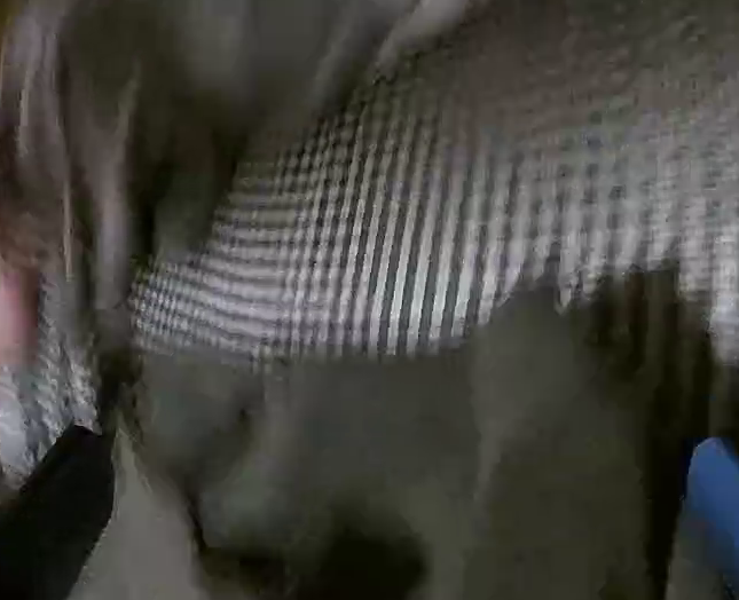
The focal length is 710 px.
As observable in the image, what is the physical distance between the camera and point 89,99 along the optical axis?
620 millimetres

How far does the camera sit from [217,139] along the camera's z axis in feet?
1.877

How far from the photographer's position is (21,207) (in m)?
0.858

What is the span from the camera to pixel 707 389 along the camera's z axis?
228 mm

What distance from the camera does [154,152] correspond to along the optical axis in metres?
0.588

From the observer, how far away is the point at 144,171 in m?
0.595

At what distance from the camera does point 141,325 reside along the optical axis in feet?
2.002

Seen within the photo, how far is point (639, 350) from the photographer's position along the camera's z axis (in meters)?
0.255
